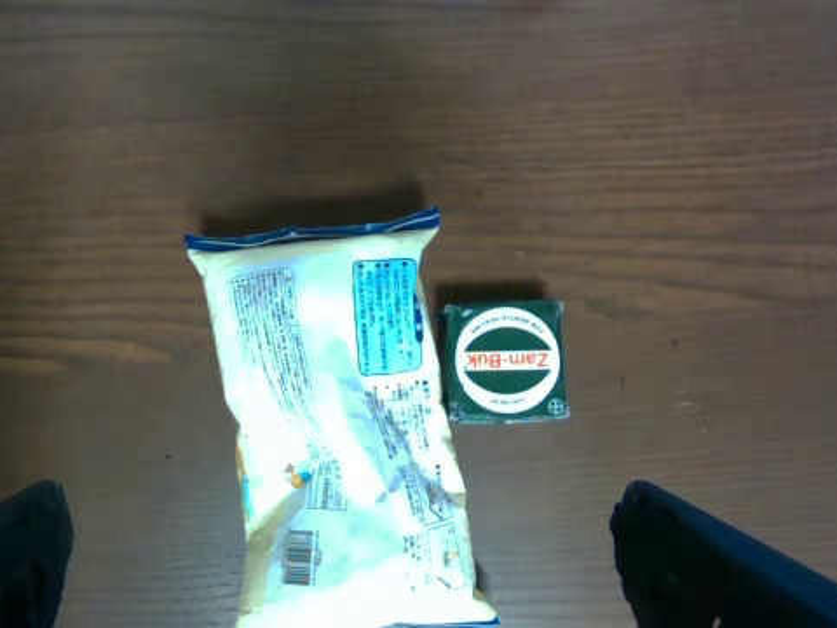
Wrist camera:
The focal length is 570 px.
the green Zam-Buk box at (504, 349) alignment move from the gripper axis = right by 3.5 inches, down by 3.0 inches
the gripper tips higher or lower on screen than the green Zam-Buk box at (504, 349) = lower
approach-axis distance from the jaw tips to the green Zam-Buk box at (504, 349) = 7.4 inches
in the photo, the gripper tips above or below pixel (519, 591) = above
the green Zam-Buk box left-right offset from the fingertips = right by 3.5 inches
